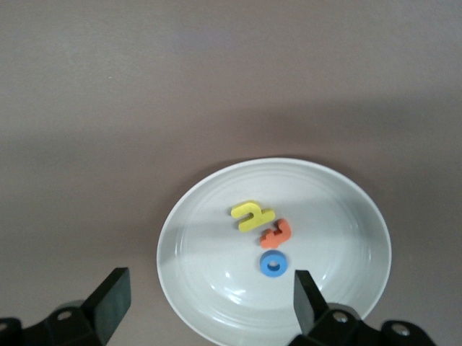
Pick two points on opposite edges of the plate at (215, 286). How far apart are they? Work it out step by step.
Real size ≈ 19.4 cm
Opposite edges: (162, 287), (380, 214)
Apparent size = √((380 − 162)² + (287 − 214)²) = 230 px
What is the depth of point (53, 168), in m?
0.245
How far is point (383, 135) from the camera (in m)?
0.223
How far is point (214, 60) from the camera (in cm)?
21.1
